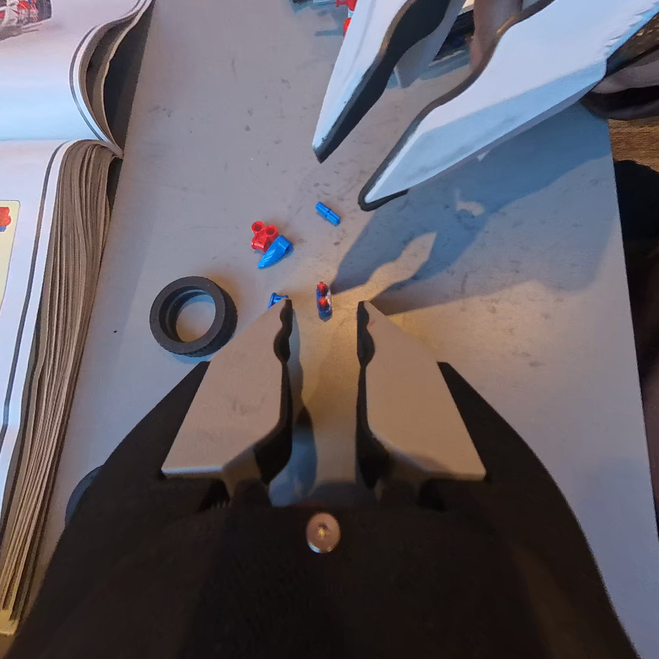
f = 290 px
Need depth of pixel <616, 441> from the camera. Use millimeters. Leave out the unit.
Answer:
130
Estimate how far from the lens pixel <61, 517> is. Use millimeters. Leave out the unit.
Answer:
145
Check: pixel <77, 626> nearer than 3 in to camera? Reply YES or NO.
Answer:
YES
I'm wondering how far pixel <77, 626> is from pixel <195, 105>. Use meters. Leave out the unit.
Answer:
0.258
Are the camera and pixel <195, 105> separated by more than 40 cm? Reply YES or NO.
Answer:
NO
